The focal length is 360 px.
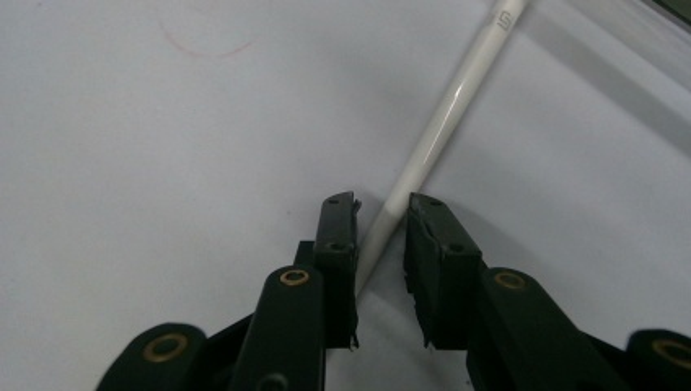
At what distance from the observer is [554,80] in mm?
111

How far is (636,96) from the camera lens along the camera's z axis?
110 mm

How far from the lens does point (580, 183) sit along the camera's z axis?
10.8cm

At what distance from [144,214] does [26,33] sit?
0.248 ft

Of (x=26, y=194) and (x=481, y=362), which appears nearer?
(x=481, y=362)

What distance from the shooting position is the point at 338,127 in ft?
0.371

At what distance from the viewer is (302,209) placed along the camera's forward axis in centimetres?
11.1

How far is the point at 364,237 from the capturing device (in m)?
0.109

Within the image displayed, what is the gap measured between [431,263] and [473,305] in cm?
1.1

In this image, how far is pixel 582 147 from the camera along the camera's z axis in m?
0.109

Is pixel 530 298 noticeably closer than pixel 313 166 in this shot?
Yes

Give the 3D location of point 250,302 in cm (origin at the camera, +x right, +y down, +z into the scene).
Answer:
(-3.0, 3.3, 11.0)

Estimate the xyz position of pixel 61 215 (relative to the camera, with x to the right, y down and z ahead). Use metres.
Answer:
(-0.093, 0.007, 0.115)

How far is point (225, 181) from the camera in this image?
0.371 feet

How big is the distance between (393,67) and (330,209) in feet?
0.186

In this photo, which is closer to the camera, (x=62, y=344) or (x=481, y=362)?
(x=481, y=362)

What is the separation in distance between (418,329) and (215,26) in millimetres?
117
